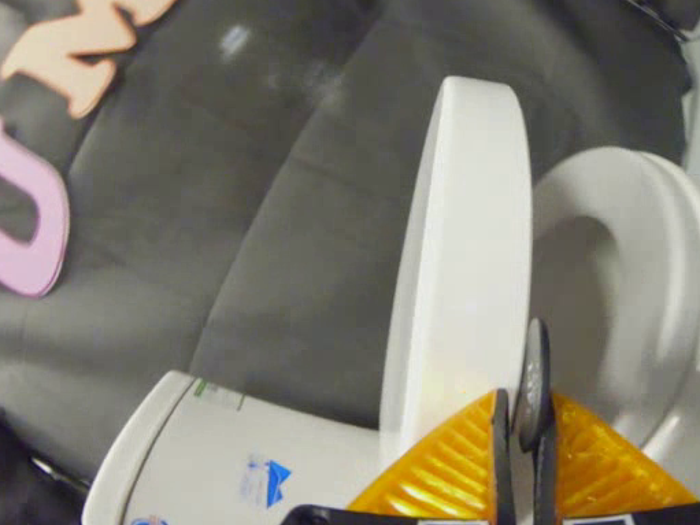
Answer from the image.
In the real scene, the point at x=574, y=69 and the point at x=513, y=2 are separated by 18.7 cm, point to point.
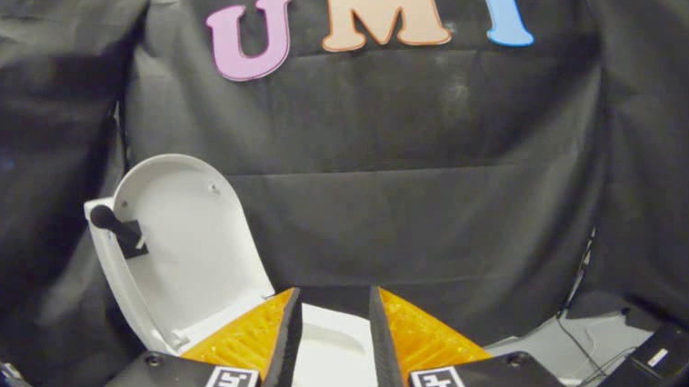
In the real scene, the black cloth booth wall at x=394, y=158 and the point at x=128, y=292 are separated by 70.3 cm, point to point.
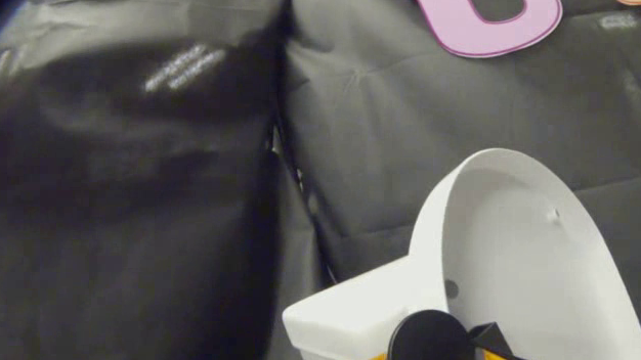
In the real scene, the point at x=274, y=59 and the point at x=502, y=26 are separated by 49.0 cm, point to point.
